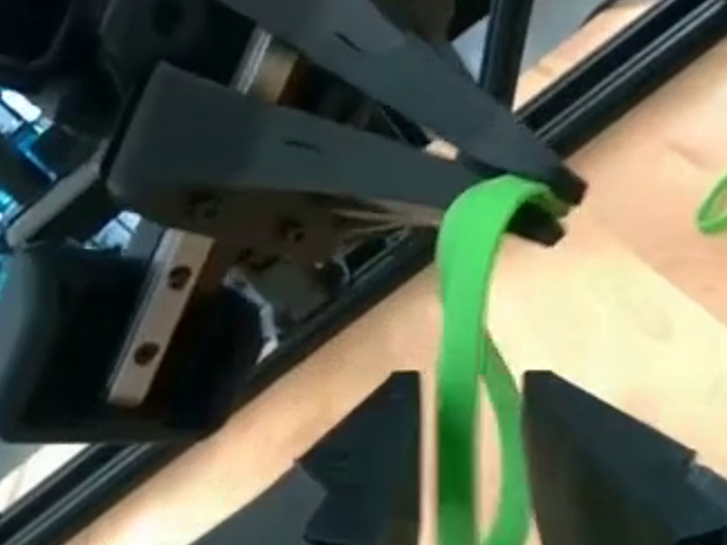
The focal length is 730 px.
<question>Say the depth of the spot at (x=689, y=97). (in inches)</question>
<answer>That's 17.0 inches.</answer>
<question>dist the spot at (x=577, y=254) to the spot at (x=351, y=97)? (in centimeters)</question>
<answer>Estimated: 27.2 centimeters.</answer>
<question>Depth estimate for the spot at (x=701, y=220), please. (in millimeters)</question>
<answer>About 346 millimeters from the camera.</answer>
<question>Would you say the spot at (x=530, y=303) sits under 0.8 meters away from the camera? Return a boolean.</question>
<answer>True</answer>
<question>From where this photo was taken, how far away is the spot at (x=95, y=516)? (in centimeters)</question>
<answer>Close to 53.0 centimeters.</answer>
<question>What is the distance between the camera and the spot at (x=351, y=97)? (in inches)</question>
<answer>5.9 inches or so.</answer>
